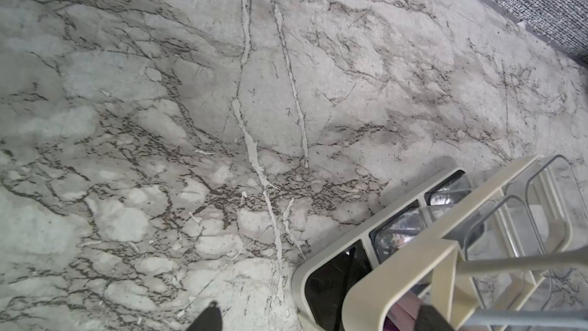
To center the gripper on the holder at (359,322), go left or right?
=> right
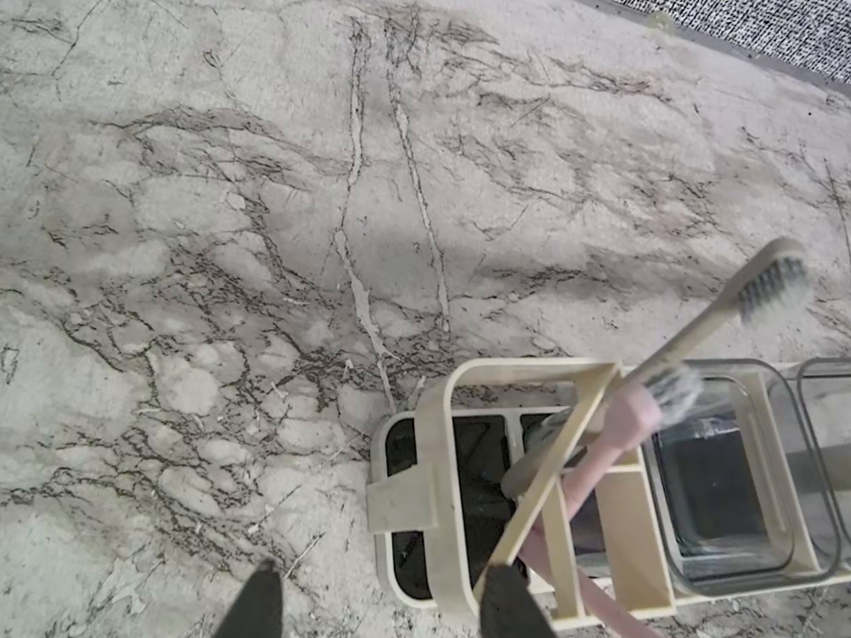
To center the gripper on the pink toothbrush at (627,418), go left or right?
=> right
